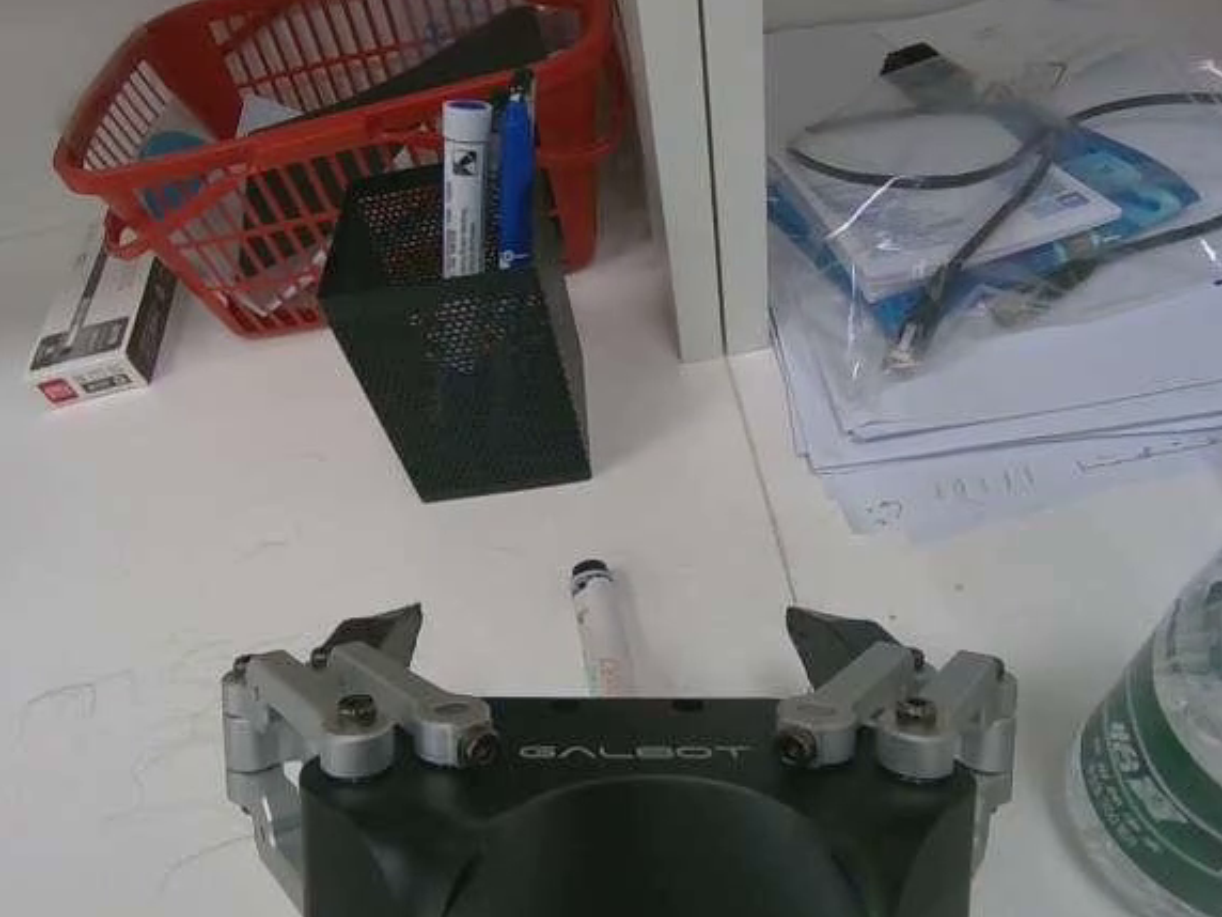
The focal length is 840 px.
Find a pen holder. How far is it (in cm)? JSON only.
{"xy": [468, 364], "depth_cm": 28.6}
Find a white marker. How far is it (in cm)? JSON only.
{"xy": [468, 118], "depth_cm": 27.5}
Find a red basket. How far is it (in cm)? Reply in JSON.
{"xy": [306, 41], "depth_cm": 46.4}
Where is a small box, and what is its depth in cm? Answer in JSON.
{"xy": [97, 347], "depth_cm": 41.7}
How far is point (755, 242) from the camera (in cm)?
32.0
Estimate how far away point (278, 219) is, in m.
0.36
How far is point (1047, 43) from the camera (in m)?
0.44
